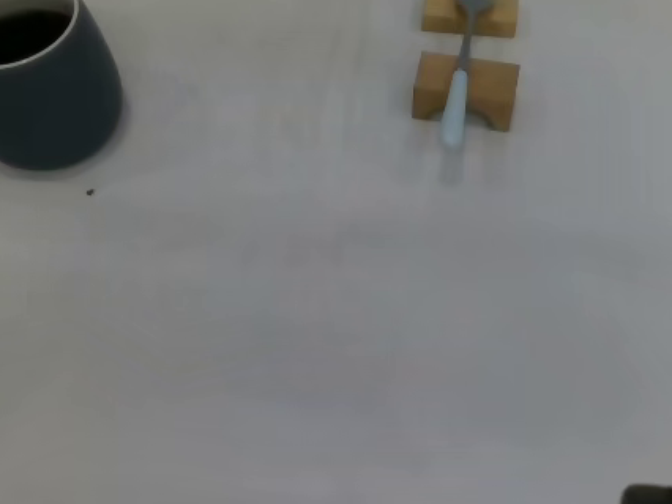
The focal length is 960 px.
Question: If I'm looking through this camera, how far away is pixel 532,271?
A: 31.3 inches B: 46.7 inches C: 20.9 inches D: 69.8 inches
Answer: C

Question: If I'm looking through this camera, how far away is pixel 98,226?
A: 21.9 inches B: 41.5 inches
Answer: A

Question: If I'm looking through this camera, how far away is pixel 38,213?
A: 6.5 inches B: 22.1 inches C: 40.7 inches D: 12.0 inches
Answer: B

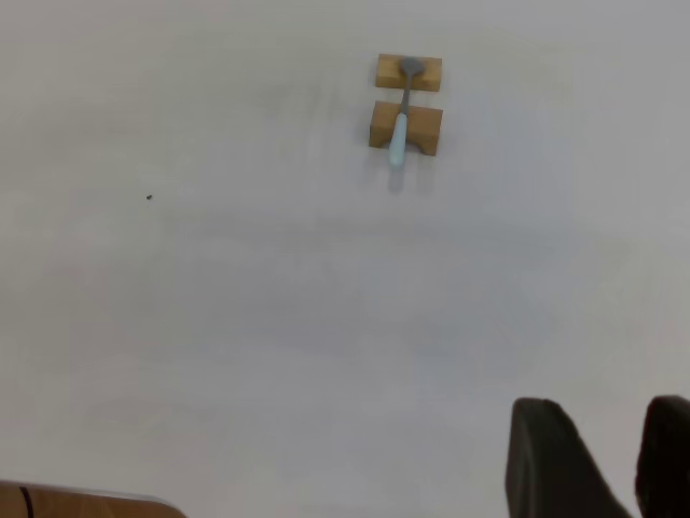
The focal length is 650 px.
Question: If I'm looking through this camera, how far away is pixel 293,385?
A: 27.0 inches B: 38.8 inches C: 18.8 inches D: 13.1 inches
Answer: C

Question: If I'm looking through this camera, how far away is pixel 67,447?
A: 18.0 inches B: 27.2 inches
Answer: A

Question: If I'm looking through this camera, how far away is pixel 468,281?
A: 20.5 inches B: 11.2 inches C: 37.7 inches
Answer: A

